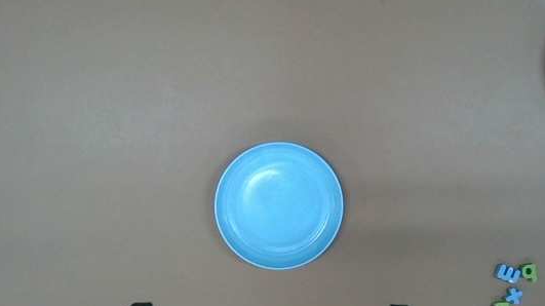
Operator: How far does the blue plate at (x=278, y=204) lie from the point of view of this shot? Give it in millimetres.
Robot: Looks like 639 mm.
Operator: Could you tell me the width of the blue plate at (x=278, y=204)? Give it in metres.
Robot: It measures about 0.20 m.
